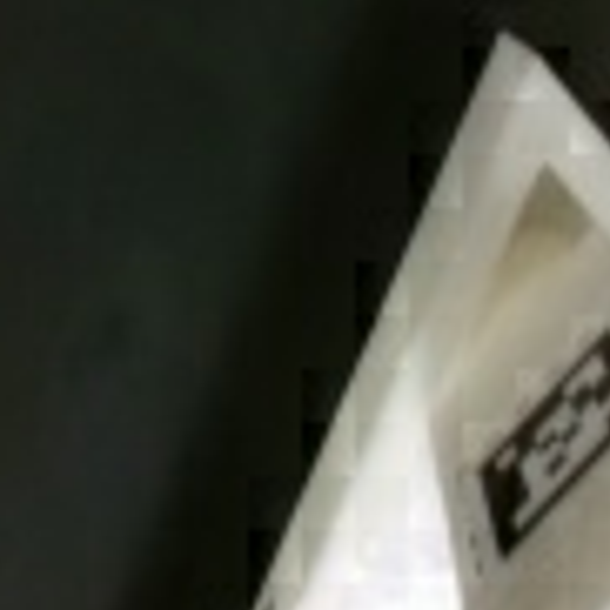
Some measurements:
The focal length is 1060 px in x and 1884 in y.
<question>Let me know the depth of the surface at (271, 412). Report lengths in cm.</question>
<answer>20.1cm</answer>
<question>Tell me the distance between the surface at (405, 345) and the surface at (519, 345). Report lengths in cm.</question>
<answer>1.9cm</answer>
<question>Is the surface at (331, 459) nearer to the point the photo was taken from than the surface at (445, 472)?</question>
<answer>no</answer>
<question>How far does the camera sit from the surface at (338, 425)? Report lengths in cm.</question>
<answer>19.7cm</answer>
